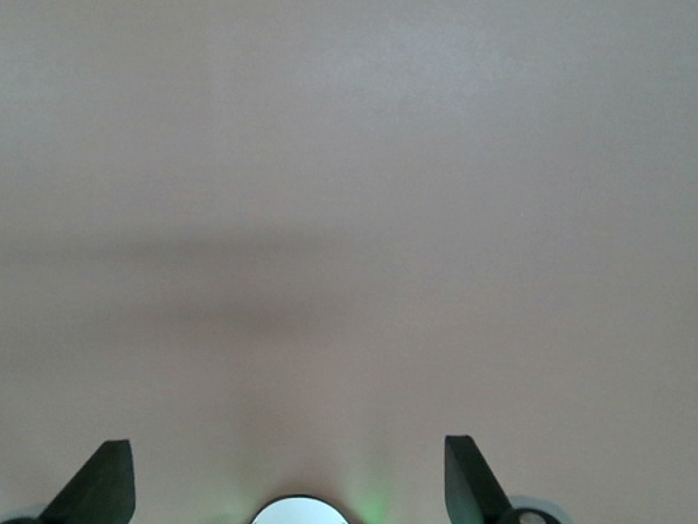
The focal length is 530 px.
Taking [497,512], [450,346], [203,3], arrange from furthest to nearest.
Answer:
[450,346] > [203,3] > [497,512]

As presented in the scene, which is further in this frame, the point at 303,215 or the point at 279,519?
the point at 279,519

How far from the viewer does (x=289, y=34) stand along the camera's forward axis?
23.41 inches

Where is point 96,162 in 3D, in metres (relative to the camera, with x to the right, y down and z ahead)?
(-0.306, -0.121, 0.624)

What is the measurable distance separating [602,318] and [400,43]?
0.421m

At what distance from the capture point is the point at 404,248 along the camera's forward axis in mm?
656

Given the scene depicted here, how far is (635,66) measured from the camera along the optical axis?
0.610 meters

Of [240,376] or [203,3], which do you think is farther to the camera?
[240,376]

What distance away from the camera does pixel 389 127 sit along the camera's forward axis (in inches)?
24.46

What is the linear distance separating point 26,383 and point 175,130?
400mm

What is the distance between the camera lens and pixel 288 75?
605 mm

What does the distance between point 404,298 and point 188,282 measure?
0.274 meters

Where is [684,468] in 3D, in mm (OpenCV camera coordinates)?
(452, 278, 733)

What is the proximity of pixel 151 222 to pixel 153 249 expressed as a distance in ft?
0.114

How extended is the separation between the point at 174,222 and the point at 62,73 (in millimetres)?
216

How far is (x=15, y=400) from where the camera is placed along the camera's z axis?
0.697m

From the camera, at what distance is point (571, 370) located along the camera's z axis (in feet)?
2.287

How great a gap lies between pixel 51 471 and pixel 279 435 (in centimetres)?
33.0

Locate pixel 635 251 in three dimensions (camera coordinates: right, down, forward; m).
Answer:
(0.351, -0.014, 0.661)

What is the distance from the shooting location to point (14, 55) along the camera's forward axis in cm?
59.3

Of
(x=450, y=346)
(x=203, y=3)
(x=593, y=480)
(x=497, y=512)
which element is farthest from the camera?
(x=593, y=480)

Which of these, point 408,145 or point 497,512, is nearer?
point 497,512

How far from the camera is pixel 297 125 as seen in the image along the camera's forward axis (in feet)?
2.031
